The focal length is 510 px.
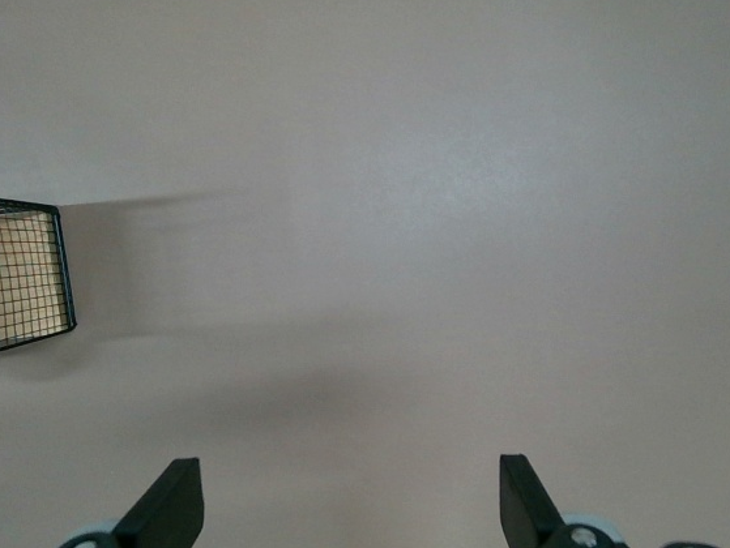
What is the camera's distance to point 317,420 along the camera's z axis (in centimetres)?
64.9

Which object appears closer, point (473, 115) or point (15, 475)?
point (473, 115)

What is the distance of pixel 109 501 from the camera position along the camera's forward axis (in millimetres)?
669

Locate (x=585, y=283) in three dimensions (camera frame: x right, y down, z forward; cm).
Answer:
(27.7, 1.2, 62.1)

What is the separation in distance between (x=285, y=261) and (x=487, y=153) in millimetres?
283

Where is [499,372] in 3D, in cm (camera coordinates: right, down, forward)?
(17.1, 12.5, 63.4)

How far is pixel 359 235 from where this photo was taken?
2.064 feet

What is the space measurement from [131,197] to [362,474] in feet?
1.50

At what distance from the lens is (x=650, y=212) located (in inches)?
24.07

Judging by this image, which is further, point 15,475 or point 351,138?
point 15,475

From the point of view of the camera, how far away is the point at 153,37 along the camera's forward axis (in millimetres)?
624

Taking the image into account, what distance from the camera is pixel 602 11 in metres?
0.60

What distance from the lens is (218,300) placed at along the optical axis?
2.110 ft

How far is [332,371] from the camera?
643 millimetres

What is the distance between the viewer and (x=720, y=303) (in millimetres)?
616

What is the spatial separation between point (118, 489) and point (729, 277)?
83.3 centimetres

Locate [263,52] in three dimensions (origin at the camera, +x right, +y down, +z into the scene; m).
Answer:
(-0.123, -0.269, 0.619)

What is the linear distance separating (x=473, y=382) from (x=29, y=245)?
557mm

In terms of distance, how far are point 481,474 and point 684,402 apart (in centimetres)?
27.8

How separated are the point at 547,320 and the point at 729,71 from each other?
0.37 meters
